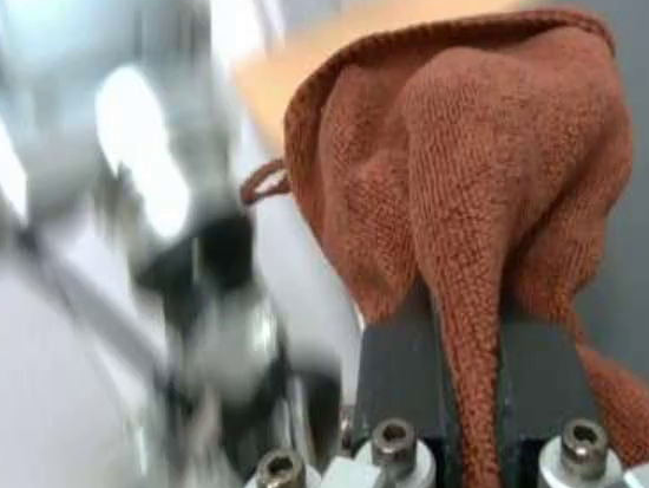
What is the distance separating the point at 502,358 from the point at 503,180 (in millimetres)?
34

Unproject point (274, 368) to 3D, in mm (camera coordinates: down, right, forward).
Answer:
(45, -23, 283)

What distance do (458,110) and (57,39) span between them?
0.24 metres

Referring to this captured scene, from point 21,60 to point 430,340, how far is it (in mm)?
261

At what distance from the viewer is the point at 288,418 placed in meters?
0.27

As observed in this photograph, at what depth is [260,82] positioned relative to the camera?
83.1cm

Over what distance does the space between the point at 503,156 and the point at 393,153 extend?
31 mm

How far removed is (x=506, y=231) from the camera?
0.12 meters

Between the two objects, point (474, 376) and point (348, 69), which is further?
point (348, 69)

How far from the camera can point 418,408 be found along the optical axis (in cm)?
9.6

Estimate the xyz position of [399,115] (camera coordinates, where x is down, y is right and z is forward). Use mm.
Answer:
(-25, 20, 150)

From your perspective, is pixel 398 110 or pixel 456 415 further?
pixel 398 110

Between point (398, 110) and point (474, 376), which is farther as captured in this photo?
point (398, 110)

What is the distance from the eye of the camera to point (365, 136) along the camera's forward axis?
157mm

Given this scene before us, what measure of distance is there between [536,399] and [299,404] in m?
0.20

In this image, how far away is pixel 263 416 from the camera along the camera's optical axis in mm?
273

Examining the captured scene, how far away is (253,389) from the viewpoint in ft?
0.91

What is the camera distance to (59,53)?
0.30 meters

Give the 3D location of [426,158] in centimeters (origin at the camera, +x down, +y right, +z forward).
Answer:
(-1.5, 2.4, 13.2)

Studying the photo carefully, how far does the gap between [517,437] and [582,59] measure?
0.10m

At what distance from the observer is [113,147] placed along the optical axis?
0.31 metres
